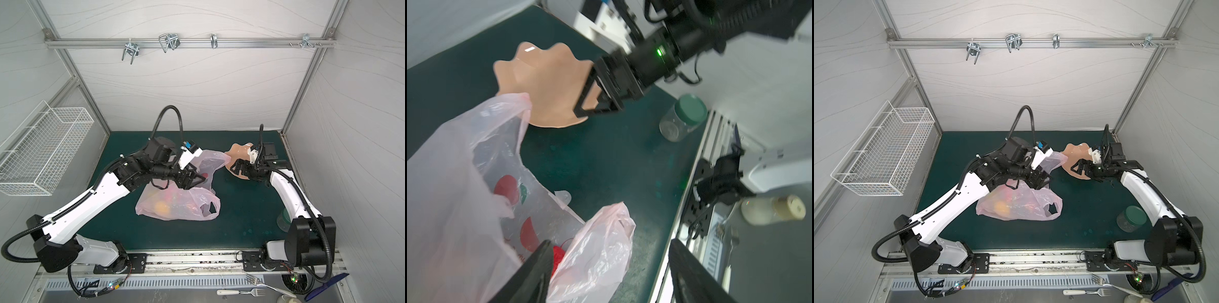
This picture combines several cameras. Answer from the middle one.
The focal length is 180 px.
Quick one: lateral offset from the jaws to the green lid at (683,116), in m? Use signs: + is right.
+0.182

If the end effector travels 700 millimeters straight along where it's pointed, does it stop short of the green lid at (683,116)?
no

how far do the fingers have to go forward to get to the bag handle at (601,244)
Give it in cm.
7.7

